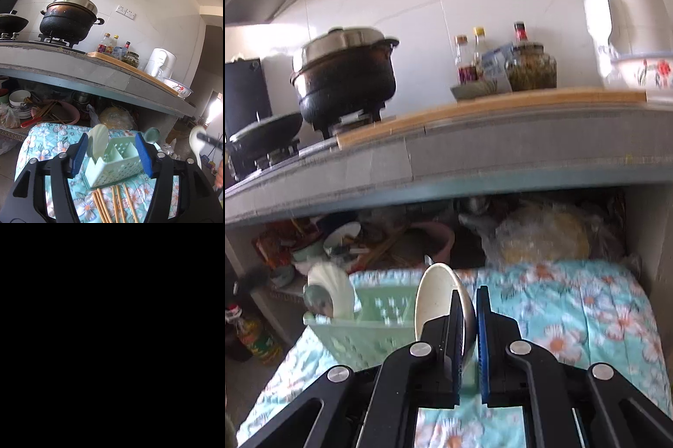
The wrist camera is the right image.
Operator: What is the distance between the camera and the basket at (x=367, y=328)? (in inches)
Robot: It's roughly 9.8 inches from the lens.
Operator: Let me know the depth of pixel (x=427, y=53). (in inches)
Robot: The depth is 30.5 inches.
Operator: the depth at pixel (x=382, y=10)? (in inches)
Robot: Around 28.6 inches.
Operator: the camera and pixel (x=272, y=161) more than 60 inches apart? (Y/N)
Robot: N
Operator: Pixel (x=468, y=63) to the basket at (x=367, y=328), how far? (in inches)
Robot: 30.5 inches or so.
Operator: Which object, pixel (x=474, y=170) or pixel (x=468, y=63), has more distance to the camera?
Robot: pixel (x=468, y=63)
